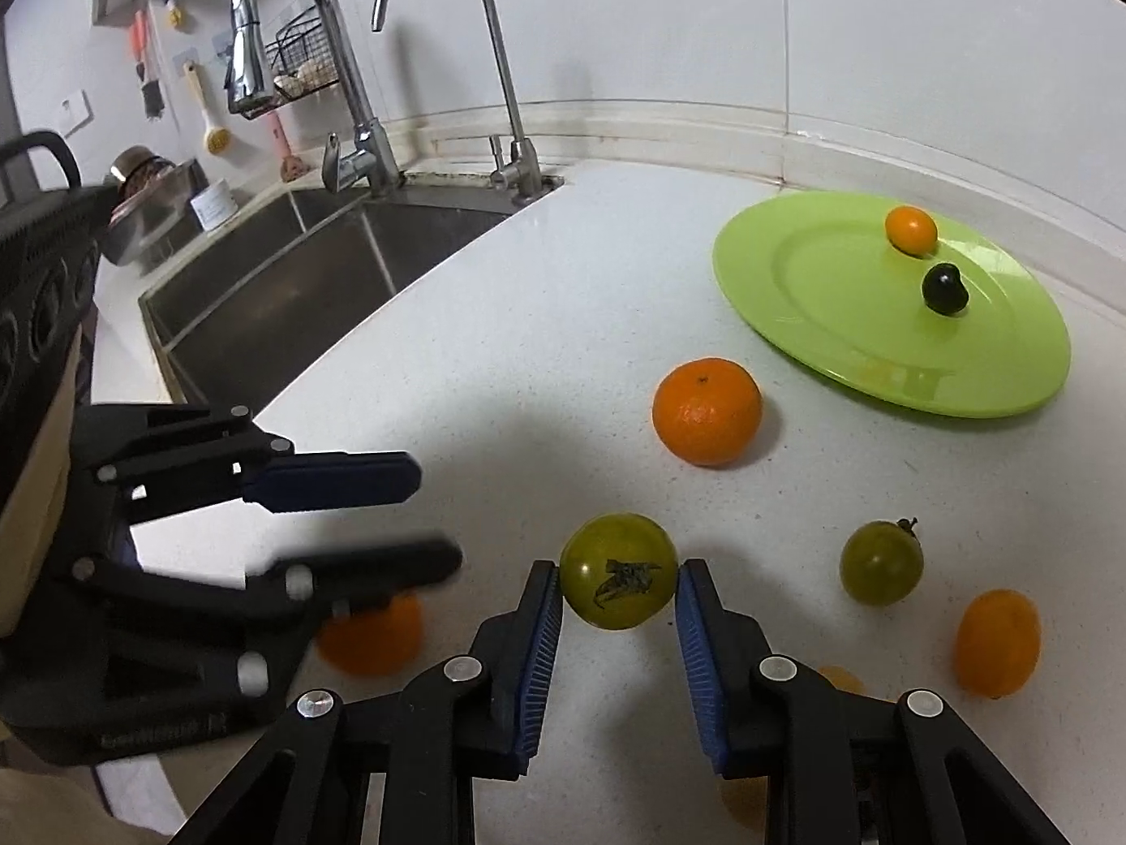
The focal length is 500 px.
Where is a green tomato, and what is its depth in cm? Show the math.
Pixel: (617, 564)
Edge pixels: (559, 571), (676, 571)
Size in pixels = 676 − 559 = 117 px
Real size ≈ 2.7 cm
Depth = focal length × real size / size in pixels = 500 × 2.7 / 117 = 11.5 cm
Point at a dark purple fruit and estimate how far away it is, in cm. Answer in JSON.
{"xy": [942, 286], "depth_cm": 22.0}
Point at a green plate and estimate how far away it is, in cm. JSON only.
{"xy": [811, 271], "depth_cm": 26.5}
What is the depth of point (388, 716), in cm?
6.7
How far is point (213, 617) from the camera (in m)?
0.078
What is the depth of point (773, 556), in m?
0.165
